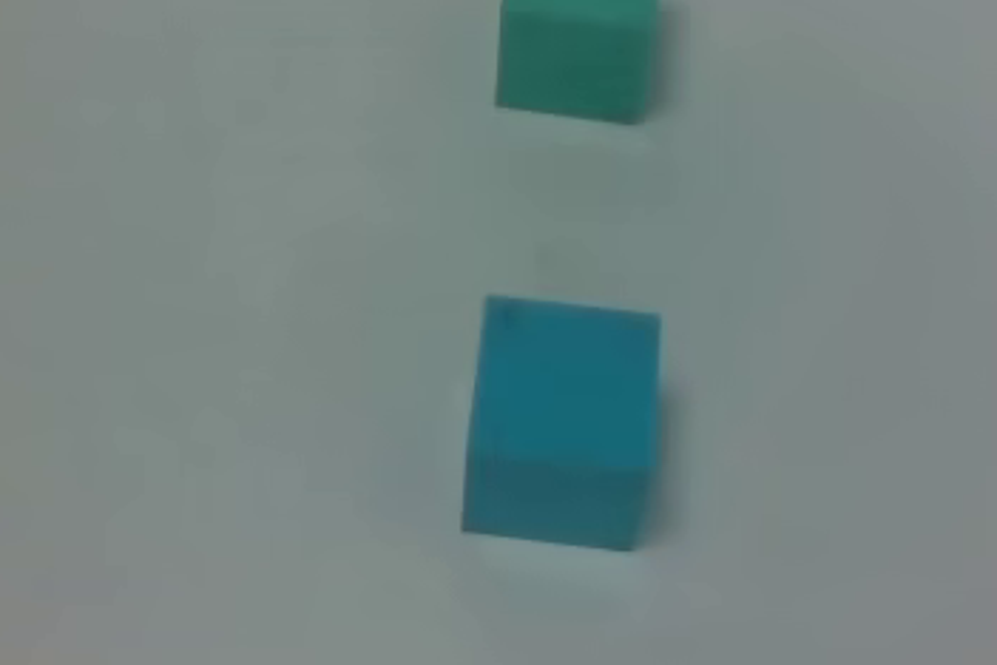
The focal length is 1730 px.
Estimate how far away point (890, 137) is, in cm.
49.2
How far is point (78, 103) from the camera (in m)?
0.490
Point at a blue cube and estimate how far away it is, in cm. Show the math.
Location: (566, 387)
Endpoints: (552, 539), (580, 308)
Apparent span = sqrt((580 - 552)**2 + (539 - 308)**2) = 233 px
Real span ~ 5.5 cm
Distance = focal length * real span / apparent span = 1730 * 5.5 / 233 = 40.8 cm
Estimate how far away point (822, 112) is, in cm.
49.8
